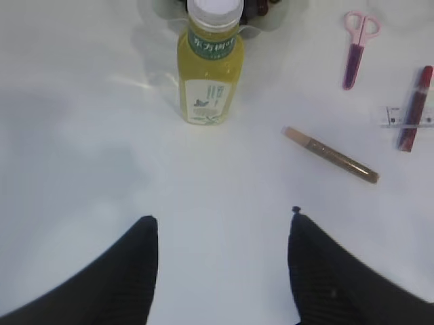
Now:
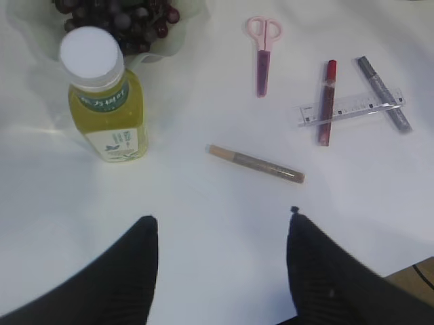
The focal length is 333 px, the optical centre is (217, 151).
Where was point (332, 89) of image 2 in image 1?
[424, 95]
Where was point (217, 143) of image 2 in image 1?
[293, 126]
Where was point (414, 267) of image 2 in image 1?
out of view
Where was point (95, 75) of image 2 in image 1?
[217, 14]
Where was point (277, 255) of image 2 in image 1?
hidden
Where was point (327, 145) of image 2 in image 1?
[409, 150]
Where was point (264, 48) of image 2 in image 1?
[358, 42]
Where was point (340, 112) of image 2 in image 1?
[428, 119]
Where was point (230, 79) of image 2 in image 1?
[318, 67]
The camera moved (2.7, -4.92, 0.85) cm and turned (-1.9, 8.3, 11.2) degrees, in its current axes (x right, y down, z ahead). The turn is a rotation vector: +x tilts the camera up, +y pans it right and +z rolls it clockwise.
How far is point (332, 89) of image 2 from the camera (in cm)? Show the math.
In image 1: (424, 95)
Lens distortion: small
Corrected for the turn = (424, 95) rotated by (1.9, -8.3, -11.2) degrees = (349, 56)
Parallax in y = 56 - 89 = -33 px
Pixels from centre = 56 - 151 = -95 px
Depth = (focal length × move down - pixels from centre × move ahead) / parallax = (333 × (-4.92) - (-95) × 0.85) / (-33) = (-1638.36 - (-80.75)) / (-33) = -1557.61 / (-33) = 47.2 cm
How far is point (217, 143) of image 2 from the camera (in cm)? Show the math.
In image 1: (293, 126)
Lens distortion: small
Corrected for the turn = (293, 126) rotated by (1.9, -8.3, -11.2) degrees = (237, 106)
Parallax in y = 106 - 143 = -37 px
Pixels from centre = 106 - 151 = -45 px
Depth = (focal length × move down - pixels from centre × move ahead) / parallax = (333 × (-4.92) - (-45) × 0.85) / (-37) = (-1638.36 - (-38.25)) / (-37) = -1600.11 / (-37) = 43.2 cm
